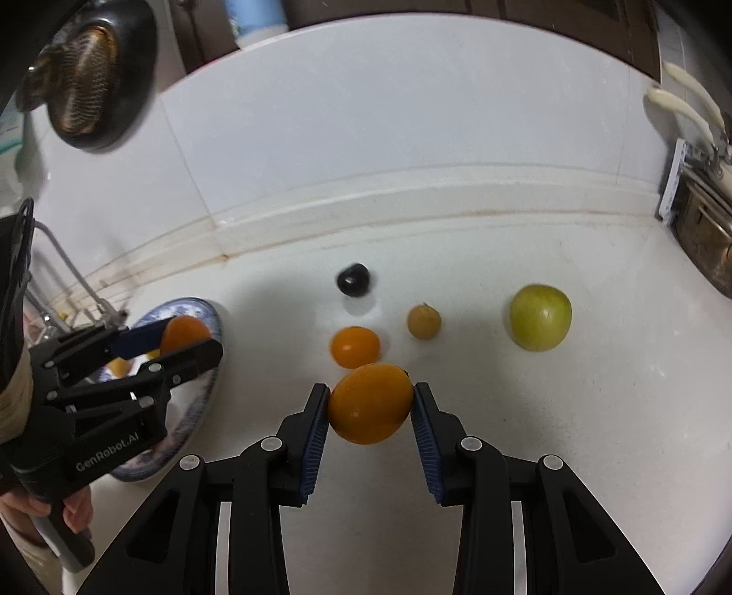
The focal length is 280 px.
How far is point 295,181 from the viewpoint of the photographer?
0.953ft

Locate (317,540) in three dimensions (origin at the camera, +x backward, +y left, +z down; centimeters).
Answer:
(-12.8, 3.1, 13.5)

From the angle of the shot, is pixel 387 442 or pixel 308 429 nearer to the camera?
pixel 308 429

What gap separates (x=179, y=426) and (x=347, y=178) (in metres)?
0.300

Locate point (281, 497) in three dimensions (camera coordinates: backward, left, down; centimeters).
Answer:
(-6.1, 2.3, 4.8)

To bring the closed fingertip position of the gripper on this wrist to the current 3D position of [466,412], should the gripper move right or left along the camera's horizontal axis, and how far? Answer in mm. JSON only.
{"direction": "right", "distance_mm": 62}

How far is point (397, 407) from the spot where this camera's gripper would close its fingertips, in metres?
0.029

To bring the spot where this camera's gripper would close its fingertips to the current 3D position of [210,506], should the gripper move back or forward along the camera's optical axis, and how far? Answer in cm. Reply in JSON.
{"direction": "back", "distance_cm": 7.5}

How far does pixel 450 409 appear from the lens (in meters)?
0.173

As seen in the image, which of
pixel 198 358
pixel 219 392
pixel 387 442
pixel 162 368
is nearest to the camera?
pixel 162 368

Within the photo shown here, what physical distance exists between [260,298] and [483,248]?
23.7cm

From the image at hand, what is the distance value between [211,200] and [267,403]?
262mm

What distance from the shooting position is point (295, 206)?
0.307 m

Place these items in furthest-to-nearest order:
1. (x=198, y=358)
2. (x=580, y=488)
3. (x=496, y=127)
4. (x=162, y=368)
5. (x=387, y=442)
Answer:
1. (x=496, y=127)
2. (x=387, y=442)
3. (x=198, y=358)
4. (x=162, y=368)
5. (x=580, y=488)

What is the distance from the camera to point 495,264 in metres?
0.254

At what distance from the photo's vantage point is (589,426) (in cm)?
14.0

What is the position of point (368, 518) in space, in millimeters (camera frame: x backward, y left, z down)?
(-135, 1, 119)

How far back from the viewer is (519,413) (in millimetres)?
161

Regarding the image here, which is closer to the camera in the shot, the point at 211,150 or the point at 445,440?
the point at 445,440

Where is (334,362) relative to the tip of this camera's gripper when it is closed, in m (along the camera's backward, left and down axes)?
(-0.084, 0.028, -0.001)

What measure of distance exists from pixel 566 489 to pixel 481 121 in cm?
32.4

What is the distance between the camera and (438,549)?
11.5cm

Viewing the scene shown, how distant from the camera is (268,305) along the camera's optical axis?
0.269 metres

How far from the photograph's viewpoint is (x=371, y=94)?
219 mm

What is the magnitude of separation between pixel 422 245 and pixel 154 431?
10.97 inches

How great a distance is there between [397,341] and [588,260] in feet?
0.772

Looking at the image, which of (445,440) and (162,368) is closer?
(445,440)
